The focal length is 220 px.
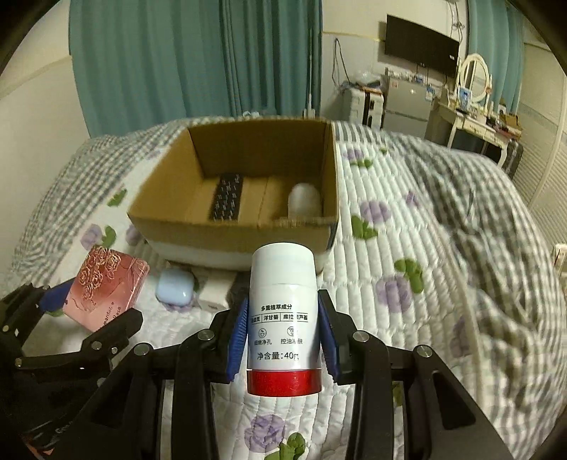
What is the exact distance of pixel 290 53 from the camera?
1478mm

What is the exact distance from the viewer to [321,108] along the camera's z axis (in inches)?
71.02

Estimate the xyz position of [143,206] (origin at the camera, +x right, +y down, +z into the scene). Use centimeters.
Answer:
(-16.1, -3.6, 21.2)

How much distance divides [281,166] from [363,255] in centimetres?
18.9

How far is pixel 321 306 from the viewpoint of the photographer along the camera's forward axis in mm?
98

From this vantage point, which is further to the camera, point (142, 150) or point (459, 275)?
point (142, 150)

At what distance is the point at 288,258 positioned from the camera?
106 millimetres

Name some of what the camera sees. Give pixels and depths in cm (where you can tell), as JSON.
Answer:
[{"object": "pale blue earbud case", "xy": [175, 285], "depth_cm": 24.4}, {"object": "red band", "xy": [284, 383]}, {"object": "black remote", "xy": [227, 198], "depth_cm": 30.9}, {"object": "box", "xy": [234, 244], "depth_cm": 19.8}, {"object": "quilted bed", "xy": [425, 265], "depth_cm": 21.4}]

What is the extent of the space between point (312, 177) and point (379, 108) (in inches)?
57.99

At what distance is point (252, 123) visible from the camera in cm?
27.8

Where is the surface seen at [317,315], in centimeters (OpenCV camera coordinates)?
(1.6, 3.6, 9.6)

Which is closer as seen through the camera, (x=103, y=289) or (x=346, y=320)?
(x=346, y=320)

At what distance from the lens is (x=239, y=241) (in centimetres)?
19.3

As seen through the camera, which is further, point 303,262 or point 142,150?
point 142,150

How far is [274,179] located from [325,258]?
0.609 ft

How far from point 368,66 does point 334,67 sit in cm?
31.2

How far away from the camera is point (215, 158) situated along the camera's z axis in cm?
33.2

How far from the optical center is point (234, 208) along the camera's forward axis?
296mm
